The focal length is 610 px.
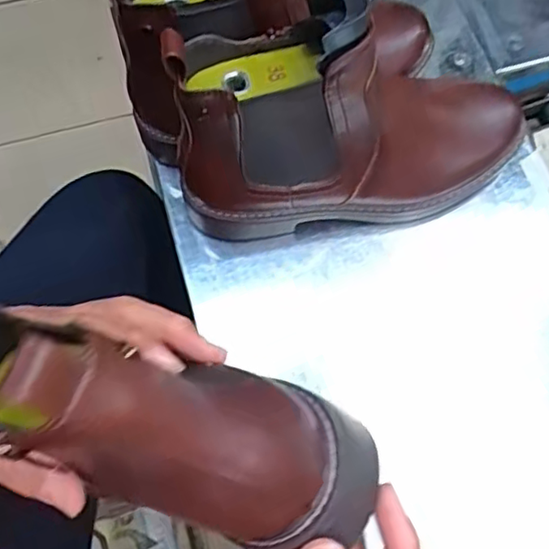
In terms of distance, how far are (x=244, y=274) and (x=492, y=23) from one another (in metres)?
0.33

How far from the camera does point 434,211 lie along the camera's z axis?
46.5cm

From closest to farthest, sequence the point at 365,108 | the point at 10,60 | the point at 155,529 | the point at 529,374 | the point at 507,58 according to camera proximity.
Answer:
1. the point at 365,108
2. the point at 529,374
3. the point at 507,58
4. the point at 155,529
5. the point at 10,60

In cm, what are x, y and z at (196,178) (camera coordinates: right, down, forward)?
(-5.3, -6.5, 41.1)

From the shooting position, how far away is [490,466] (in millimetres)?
431

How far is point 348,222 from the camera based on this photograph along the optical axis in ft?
1.53

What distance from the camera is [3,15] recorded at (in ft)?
4.88

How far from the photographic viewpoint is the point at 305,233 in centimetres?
47.3

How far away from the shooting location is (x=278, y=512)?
0.24 metres

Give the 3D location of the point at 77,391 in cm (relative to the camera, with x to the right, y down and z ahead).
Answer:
(-5.8, 3.4, 18.0)

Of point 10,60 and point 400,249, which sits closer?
point 400,249

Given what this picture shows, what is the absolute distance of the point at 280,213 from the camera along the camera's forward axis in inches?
17.47

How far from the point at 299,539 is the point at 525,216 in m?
0.33

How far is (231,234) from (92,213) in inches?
6.62

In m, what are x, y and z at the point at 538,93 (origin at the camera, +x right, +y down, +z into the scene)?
(0.249, -0.171, 0.578)

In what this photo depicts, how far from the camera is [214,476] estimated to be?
21.7 centimetres

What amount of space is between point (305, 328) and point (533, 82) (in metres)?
0.33

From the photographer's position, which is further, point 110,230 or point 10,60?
point 10,60

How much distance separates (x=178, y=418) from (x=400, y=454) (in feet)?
0.92

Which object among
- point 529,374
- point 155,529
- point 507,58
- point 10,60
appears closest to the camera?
point 529,374

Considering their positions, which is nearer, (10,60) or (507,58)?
(507,58)

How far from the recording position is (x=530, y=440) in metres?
0.43

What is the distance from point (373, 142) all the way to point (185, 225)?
155 mm
